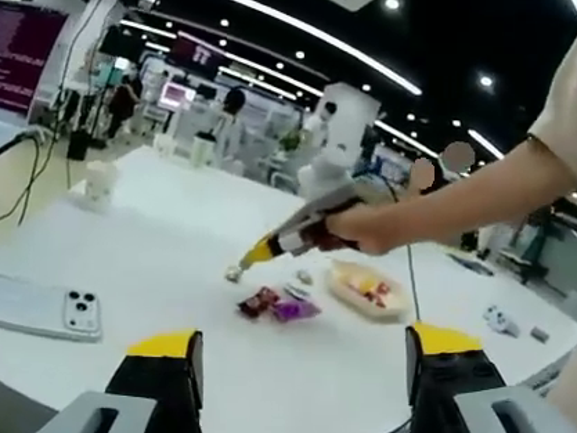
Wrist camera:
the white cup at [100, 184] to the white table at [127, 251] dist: 14.8 cm
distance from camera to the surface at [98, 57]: 305.7 cm
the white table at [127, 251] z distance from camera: 42.2 cm
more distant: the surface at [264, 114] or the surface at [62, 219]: the surface at [264, 114]
